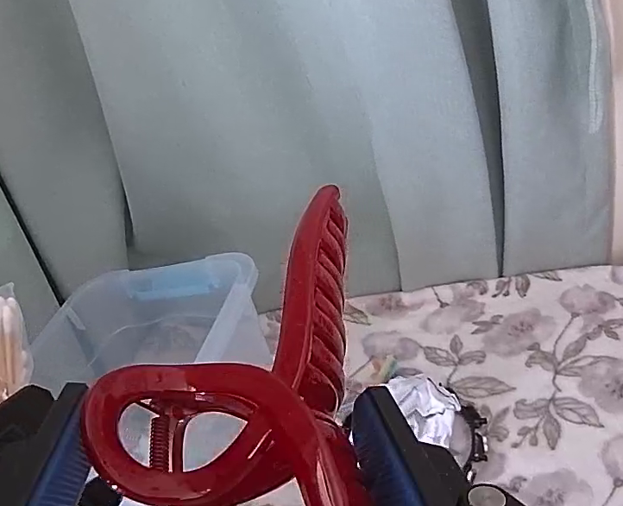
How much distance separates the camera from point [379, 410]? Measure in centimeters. 10.5 cm.
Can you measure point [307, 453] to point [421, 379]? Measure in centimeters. 31.8 cm.
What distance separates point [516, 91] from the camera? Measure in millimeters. 410 mm.
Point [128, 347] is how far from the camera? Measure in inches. 21.0 in.
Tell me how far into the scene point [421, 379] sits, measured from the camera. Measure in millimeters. 395 mm.
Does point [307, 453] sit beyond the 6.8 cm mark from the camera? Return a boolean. True
